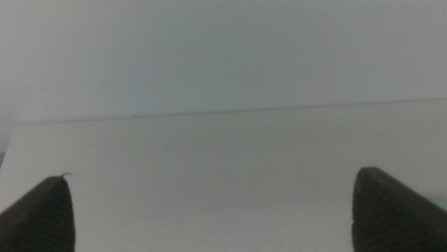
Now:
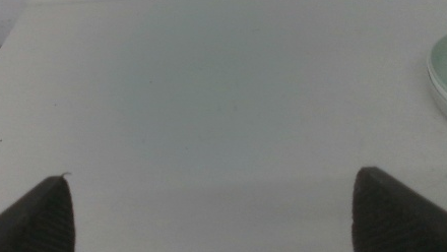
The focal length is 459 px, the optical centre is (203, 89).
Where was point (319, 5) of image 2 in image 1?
[286, 142]
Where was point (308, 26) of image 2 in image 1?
[275, 172]
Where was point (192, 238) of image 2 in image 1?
out of view
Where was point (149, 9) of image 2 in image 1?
[136, 137]
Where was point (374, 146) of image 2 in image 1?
out of view
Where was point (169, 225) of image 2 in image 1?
out of view
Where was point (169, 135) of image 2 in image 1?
out of view
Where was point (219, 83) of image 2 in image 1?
[197, 249]
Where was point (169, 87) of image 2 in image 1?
out of view
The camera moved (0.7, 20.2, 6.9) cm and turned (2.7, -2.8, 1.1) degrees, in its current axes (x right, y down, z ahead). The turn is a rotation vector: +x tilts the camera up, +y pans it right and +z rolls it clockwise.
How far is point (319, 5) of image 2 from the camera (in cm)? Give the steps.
Match in image 1: (286, 142)
Lens distortion: small
With the camera's turn undone = (286, 142) rotated by (-2.7, 2.8, -1.1) degrees = (311, 163)
Disparity in y = 163 - 5 = 158 px
Pixels from centre = 163 - 89 = 74 px
Depth = (focal length · move down - pixels from centre · move ahead) / disparity = (459 · 20.2 - 74 · 6.9) / 158 = (9271.8 - 510.6) / 158 = 8761.2 / 158 = 55.5 cm
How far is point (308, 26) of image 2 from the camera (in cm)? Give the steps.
Match in image 1: (275, 172)
Lens distortion: small
With the camera's turn undone = (275, 172) rotated by (-2.7, 2.8, -1.1) degrees = (301, 194)
Disparity in y = 194 - 26 = 168 px
Pixels from centre = 194 - 89 = 105 px
Depth = (focal length · move down - pixels from centre · move ahead) / disparity = (459 · 20.2 - 105 · 6.9) / 168 = (9271.8 - 724.5) / 168 = 8547.3 / 168 = 50.9 cm
